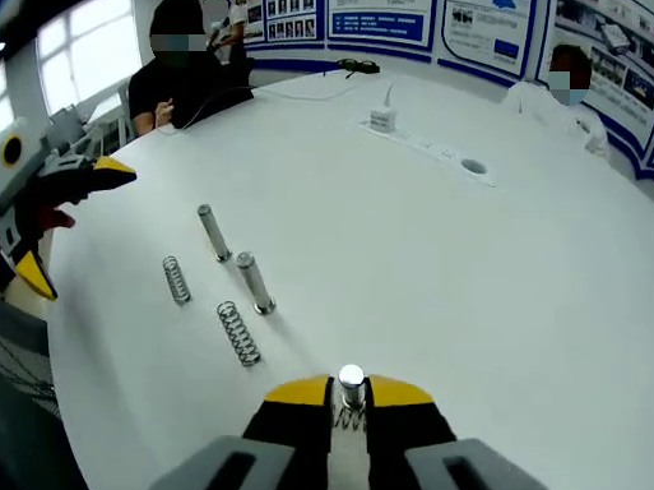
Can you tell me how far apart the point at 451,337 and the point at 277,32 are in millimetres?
3802

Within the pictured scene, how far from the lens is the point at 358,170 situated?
0.335 metres

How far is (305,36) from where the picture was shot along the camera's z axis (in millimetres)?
2393

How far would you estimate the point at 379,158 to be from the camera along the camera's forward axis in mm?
357

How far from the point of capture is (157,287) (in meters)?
0.218

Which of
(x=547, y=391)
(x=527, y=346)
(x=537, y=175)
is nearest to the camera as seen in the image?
(x=547, y=391)

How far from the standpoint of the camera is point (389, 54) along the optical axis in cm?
190.8

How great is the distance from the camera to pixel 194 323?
0.632 feet

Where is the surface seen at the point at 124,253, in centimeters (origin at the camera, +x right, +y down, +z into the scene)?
(-24.1, 0.8, 25.2)

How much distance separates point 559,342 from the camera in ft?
0.507

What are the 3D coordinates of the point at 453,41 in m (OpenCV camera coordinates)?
(0.907, -1.556, 1.429)

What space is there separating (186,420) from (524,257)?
33.3cm

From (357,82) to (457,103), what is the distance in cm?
30.8

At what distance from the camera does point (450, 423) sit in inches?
5.18

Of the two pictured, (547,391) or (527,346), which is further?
(527,346)

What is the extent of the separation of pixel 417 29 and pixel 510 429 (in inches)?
95.71

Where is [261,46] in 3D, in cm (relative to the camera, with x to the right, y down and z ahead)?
(-99.0, -280.6, 298.0)

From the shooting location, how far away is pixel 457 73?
5.243ft

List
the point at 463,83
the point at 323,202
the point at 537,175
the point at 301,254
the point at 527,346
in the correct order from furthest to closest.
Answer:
1. the point at 463,83
2. the point at 537,175
3. the point at 323,202
4. the point at 301,254
5. the point at 527,346

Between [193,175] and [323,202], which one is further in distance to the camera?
[193,175]

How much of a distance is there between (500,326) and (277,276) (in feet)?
0.624

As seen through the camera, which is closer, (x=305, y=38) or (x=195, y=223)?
(x=195, y=223)

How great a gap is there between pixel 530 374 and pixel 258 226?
0.282 metres
